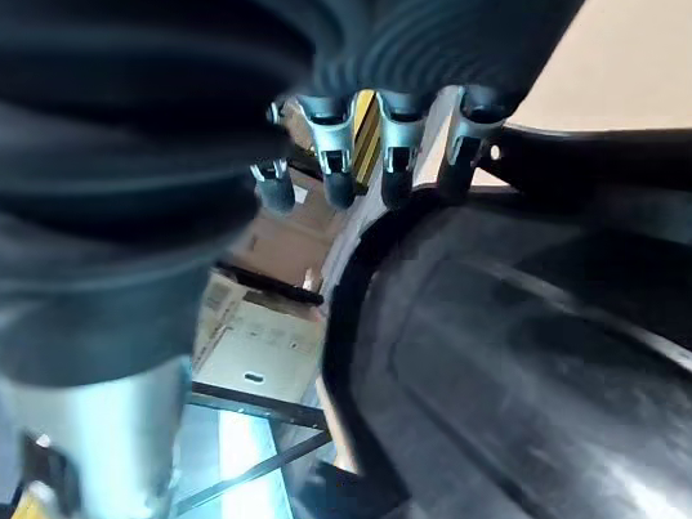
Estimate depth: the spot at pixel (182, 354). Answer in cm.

11.3 centimetres

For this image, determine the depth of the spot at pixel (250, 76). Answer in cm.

6.5 centimetres

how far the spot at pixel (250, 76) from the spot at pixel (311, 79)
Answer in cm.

1.7 centimetres

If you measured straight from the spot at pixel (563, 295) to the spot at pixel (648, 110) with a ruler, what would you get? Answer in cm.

9.5 centimetres

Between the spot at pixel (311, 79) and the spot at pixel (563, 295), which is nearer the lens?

The spot at pixel (311, 79)

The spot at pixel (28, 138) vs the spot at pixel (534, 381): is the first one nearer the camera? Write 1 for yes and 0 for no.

1

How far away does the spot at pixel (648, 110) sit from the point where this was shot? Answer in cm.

17.9 centimetres

